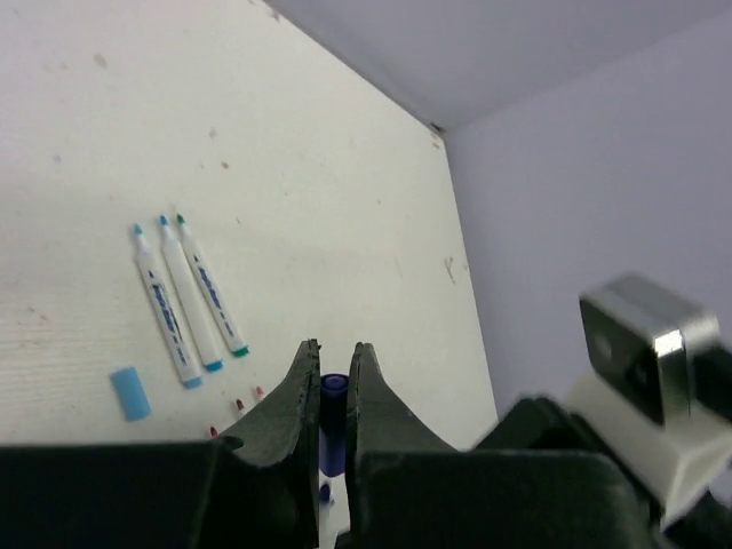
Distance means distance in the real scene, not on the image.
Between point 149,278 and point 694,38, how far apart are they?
83.5cm

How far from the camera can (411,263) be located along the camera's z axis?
61.2 centimetres

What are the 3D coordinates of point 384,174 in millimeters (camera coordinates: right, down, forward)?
(16, -141, 606)

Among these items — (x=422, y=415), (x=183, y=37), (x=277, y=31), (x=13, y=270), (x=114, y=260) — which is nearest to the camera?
(x=13, y=270)

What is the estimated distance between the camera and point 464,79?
0.716m

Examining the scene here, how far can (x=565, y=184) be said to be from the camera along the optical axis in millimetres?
768

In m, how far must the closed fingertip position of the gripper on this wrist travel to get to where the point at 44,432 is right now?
0.181

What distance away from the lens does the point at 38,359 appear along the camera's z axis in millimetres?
227

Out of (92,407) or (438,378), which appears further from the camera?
(438,378)

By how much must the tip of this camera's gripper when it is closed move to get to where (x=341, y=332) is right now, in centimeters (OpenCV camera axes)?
(-2.4, 3.0, 29.7)

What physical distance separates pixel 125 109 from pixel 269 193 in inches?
5.22

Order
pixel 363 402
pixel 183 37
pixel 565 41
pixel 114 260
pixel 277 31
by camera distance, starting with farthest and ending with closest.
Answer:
pixel 565 41
pixel 277 31
pixel 183 37
pixel 114 260
pixel 363 402

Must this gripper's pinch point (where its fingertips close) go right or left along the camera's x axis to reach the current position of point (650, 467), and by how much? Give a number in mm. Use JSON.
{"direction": "right", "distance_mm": 99}

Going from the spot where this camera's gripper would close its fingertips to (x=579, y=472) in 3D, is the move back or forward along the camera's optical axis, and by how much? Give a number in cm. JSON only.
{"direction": "back", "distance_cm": 11.5}

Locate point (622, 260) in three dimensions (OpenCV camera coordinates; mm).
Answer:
(401, -29, 712)

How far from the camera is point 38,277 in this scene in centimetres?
23.5

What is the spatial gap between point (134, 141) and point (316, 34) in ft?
1.143

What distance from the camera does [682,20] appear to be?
644 mm

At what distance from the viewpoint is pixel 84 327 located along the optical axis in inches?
9.78

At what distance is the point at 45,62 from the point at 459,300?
0.595 meters

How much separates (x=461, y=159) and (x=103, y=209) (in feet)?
2.368

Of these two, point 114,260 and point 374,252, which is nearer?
point 114,260

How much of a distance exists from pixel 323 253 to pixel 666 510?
1.170 ft

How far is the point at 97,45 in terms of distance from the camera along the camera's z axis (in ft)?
0.965

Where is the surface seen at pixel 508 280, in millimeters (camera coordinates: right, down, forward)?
(246, 5, 811)

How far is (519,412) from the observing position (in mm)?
177

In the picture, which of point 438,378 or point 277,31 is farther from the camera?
point 438,378
